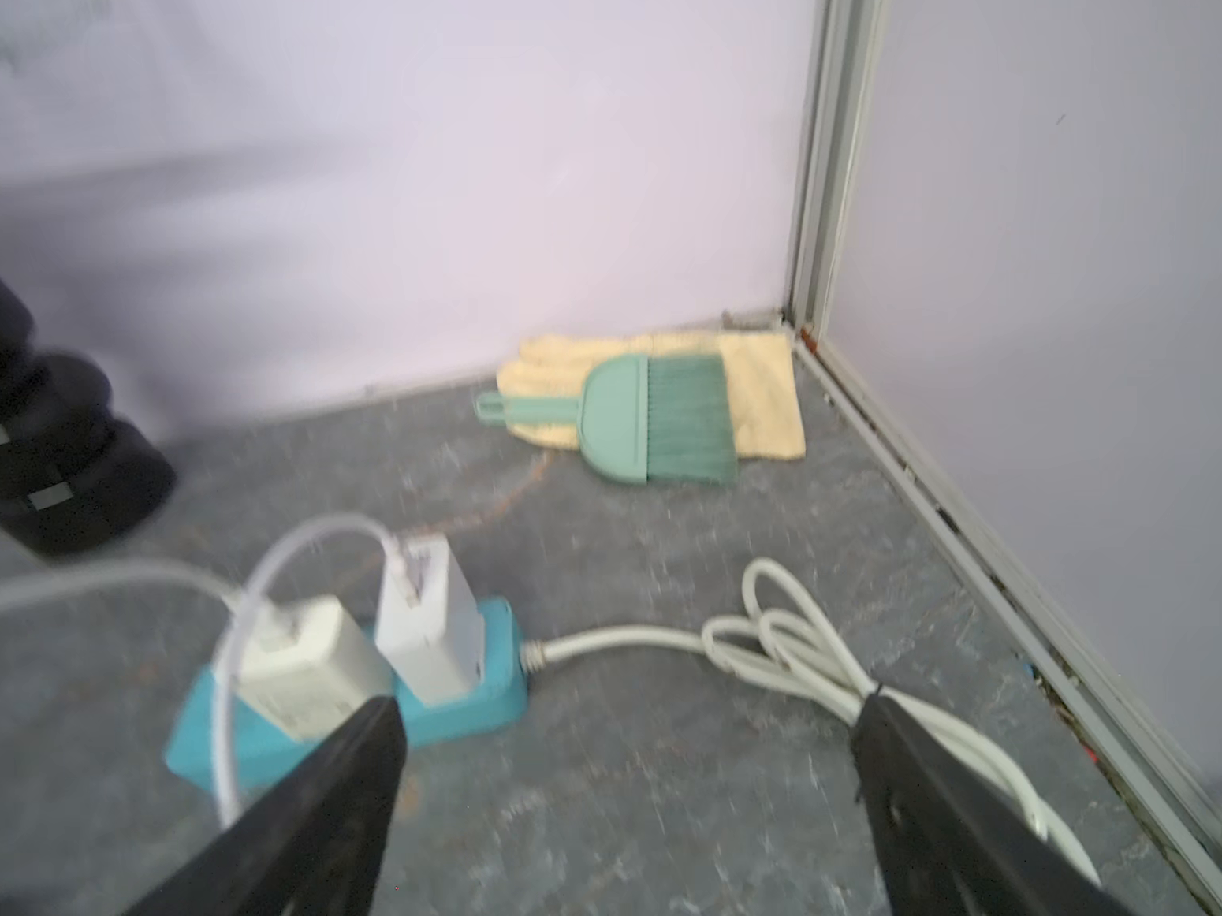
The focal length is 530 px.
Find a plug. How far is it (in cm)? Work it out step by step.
Location: (427, 638)
Opposite edges: (397, 561), (460, 698)
Span in the image = sqrt((460 - 397)^2 + (698 - 561)^2) = 151 px
Actual span ≈ 6.5 cm
Distance = focal length * actual span / span in the image = 530 * 6.5 / 151 = 22.8 cm
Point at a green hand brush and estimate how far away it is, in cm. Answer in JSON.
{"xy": [648, 415], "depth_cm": 40.0}
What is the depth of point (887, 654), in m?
0.275
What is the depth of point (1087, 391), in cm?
28.9
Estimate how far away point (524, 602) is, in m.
0.316
